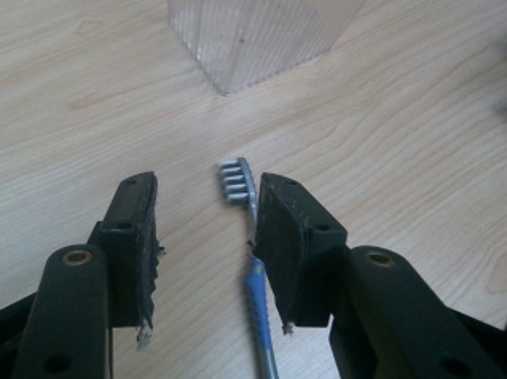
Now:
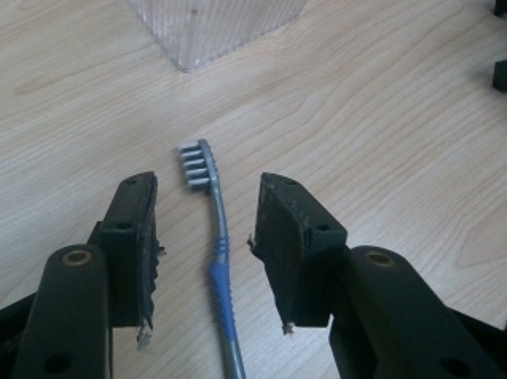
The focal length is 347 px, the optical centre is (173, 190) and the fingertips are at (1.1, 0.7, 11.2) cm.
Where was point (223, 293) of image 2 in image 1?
[259, 303]
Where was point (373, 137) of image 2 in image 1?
[403, 163]
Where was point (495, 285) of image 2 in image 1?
out of view
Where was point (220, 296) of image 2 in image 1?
[257, 306]
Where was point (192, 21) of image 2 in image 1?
[238, 49]
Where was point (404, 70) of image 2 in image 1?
[431, 102]
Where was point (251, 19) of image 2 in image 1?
[288, 50]
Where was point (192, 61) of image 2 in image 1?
[232, 86]
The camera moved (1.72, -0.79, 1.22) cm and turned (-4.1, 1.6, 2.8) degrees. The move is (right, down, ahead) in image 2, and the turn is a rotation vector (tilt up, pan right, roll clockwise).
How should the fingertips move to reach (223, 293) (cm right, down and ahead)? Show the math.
In image 1: (259, 303)
Lens distortion: small
With the camera's turn undone = (259, 303) rotated by (4.1, -1.6, -2.8) degrees = (252, 272)
Shift in x = 252 - 223 = 29 px
Pixels from centre = 252 - 173 = 79 px
Depth = (focal length · move right - pixels from centre · move ahead) / shift = (347 · 1.72 - 79 · 1.22) / 29 = (596.84 - 96.38) / 29 = 500.46 / 29 = 17.3 cm
Right of the camera = (x - centre x) · depth / focal length = (223 - 173) · 17.3 / 347 = 2.5 cm
Down from the camera = (y - centre y) · depth / focal length = (293 - 190) · 17.3 / 347 = 5.1 cm
Offset = (right, down, depth) - fingertips = (2.5, 5.1, 17.3) - (1.1, 0.7, 11.2) = (1.4, 4.4, 6.1) cm
Between the fingers? no
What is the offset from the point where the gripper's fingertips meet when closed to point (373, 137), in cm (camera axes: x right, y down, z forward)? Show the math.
In image 1: (403, 163)
Lens distortion: small
With the camera's turn undone = (403, 163) rotated by (4.1, -1.6, -2.8) degrees = (389, 128)
Shift in x = 389 - 373 = 16 px
Pixels from centre = 389 - 173 = 216 px
Depth = (focal length · move right - pixels from centre · move ahead) / shift = (347 · 1.72 - 216 · 1.22) / 16 = (596.84 - 263.52) / 16 = 333.32 / 16 = 20.8 cm
Right of the camera = (x - centre x) · depth / focal length = (373 - 173) · 20.8 / 347 = 12.0 cm
Down from the camera = (y - centre y) · depth / focal length = (137 - 190) · 20.8 / 347 = -3.2 cm
Offset = (right, down, depth) - fingertips = (12.0, -3.2, 20.8) - (1.1, 0.7, 11.2) = (10.9, -3.9, 9.6) cm
Between the fingers? no
